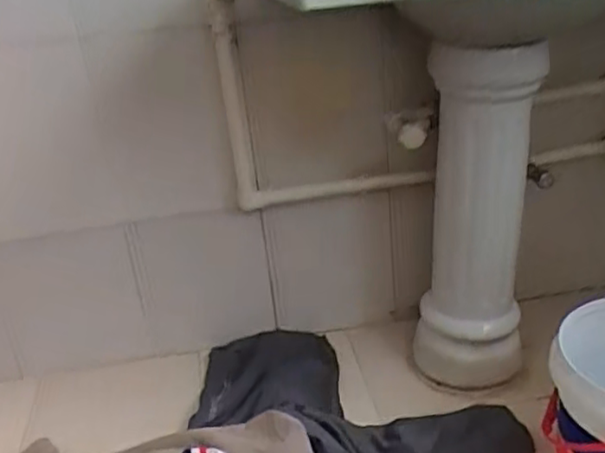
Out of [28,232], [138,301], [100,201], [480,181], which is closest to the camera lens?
[480,181]

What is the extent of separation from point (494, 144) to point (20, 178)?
2.785 ft

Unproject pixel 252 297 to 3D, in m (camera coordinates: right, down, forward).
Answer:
(-0.109, 0.156, 1.489)

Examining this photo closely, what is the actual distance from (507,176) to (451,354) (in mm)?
363

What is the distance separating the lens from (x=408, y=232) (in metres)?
1.29

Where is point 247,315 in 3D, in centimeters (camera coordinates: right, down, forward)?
(-12.2, 20.0, 153.1)

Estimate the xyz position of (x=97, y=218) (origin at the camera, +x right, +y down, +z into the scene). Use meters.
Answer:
(-0.380, -0.015, 1.274)

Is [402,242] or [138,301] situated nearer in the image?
[402,242]

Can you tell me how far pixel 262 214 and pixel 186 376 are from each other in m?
0.37

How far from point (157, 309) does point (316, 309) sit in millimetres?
366

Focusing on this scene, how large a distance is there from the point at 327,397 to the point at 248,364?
0.606 feet

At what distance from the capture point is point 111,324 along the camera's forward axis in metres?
1.59

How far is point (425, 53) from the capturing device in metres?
0.97

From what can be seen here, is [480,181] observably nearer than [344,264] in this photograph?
Yes

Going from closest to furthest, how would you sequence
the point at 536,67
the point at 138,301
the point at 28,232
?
the point at 536,67
the point at 28,232
the point at 138,301

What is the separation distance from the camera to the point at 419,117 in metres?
1.20

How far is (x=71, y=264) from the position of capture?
1.45 metres

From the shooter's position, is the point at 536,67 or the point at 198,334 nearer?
the point at 536,67

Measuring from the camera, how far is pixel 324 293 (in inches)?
56.96

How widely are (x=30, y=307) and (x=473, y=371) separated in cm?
97.8

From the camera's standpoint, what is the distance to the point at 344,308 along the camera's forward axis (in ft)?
4.77

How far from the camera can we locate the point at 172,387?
1385 mm

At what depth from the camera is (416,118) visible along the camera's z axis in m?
1.20
